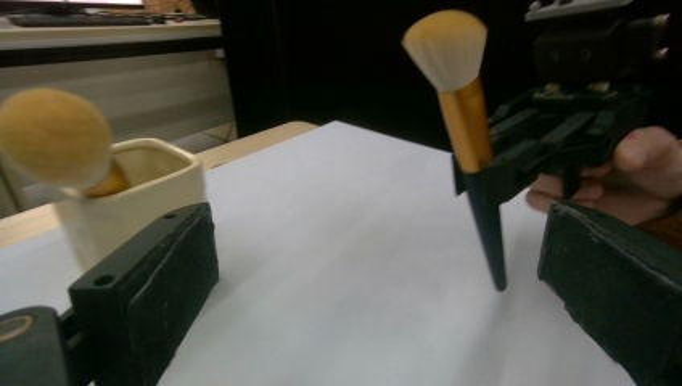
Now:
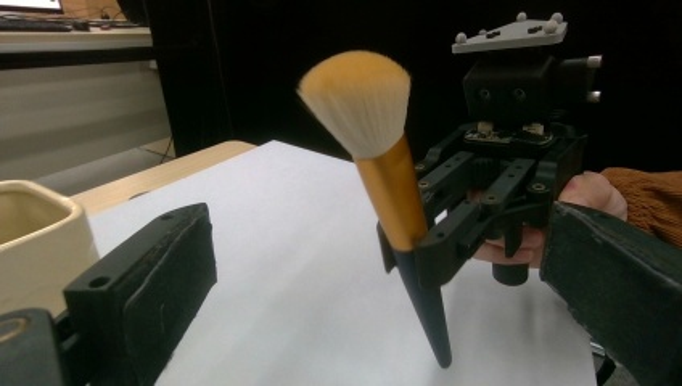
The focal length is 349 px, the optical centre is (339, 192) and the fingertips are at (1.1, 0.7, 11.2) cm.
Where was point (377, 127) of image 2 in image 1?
[459, 64]
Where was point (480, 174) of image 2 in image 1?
[543, 127]
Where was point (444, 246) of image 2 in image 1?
[506, 170]
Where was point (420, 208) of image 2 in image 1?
[488, 142]
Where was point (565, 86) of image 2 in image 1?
[631, 44]
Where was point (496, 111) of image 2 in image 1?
[563, 71]
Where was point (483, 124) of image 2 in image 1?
[550, 85]
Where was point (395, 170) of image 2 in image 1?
[470, 103]
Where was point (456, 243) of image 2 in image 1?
[516, 169]
